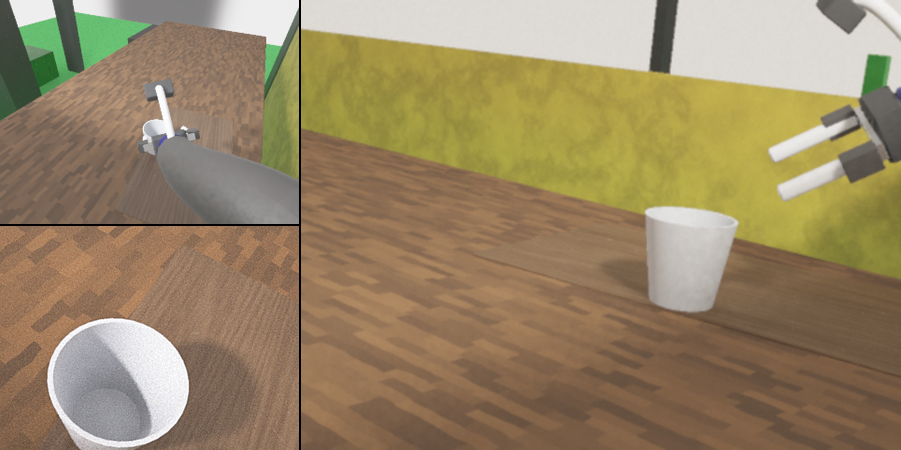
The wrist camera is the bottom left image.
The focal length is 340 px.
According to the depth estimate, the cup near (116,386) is 288 millimeters from the camera.
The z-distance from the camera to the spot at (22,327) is 311 millimeters.
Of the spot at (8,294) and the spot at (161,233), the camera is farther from the spot at (161,233).
